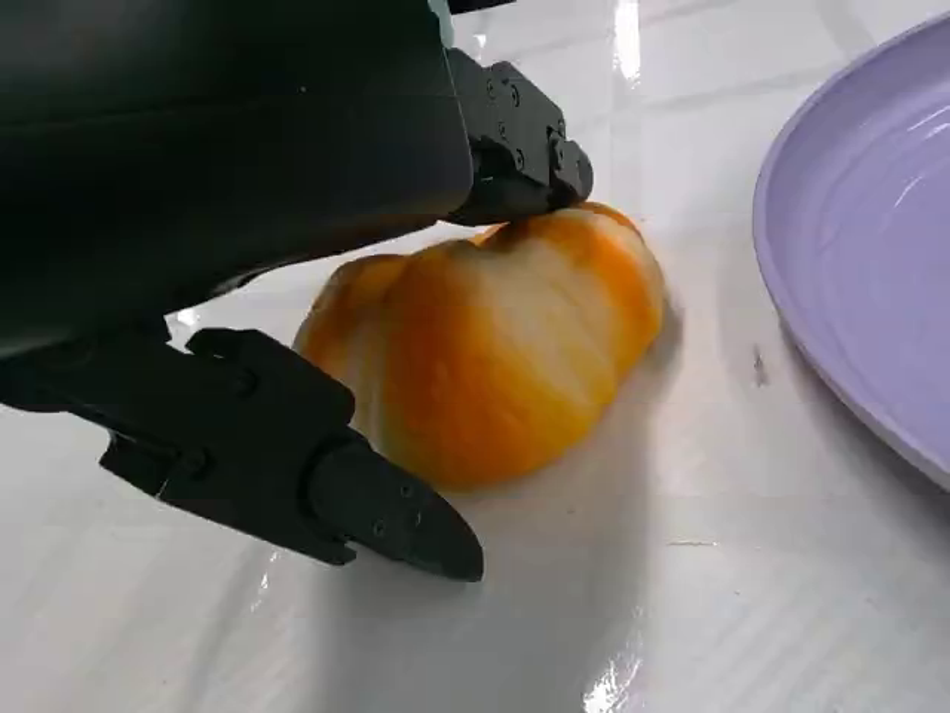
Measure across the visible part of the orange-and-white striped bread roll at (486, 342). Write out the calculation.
True size ≈ 5.6 cm
Edge pixels: (461, 239), (519, 477)
Size in pixels = sqrt((519 - 461)^2 + (477 - 239)^2) = 245 px
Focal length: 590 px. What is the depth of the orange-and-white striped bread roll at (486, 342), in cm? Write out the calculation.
Distance from the camera = focal length * true size / size in pixels = 590 * 5.6 / 245 = 13.5 cm
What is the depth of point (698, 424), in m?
0.14
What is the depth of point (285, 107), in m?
0.07
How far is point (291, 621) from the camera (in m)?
0.14
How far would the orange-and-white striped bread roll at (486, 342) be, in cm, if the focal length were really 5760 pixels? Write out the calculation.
Distance from the camera = focal length * true size / size in pixels = 5760 * 5.6 / 245 = 131.7 cm
